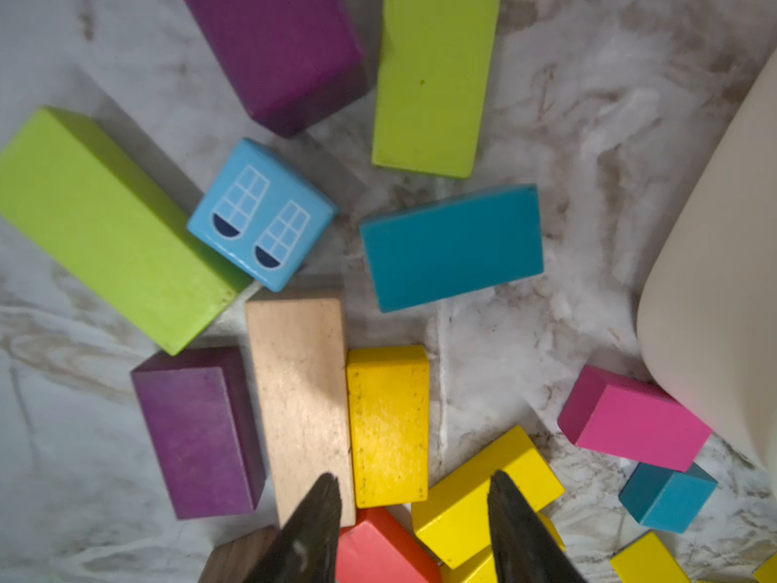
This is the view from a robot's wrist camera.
- Measured directly from the gripper's fingertips, is the short yellow block at (643,563) more than 400 mm away?
- no
- Judging by the image, which way, down or up, should the small teal cube at (261,215) go to reach the short yellow block at (643,563)?
- down
- to line up with the small teal cube at (261,215), should the gripper go left or right?
- left
- Taking the short yellow block at (643,563) as the reference, is the small teal cube at (261,215) farther or closer from the camera's point of view?
- closer
